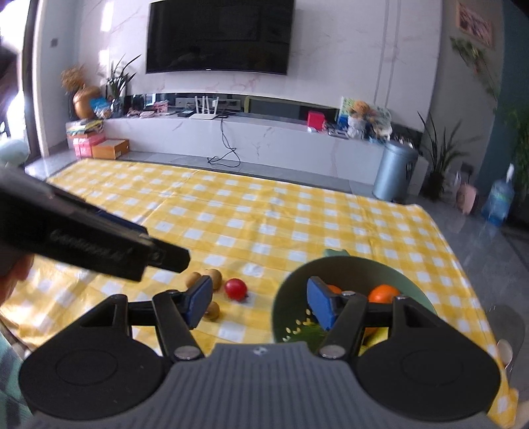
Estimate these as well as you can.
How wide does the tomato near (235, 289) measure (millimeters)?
30 millimeters
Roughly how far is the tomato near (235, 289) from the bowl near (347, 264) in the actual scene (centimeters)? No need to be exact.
15 centimeters
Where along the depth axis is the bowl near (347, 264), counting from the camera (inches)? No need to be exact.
12 inches
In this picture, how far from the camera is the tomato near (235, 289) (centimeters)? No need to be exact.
32 centimeters
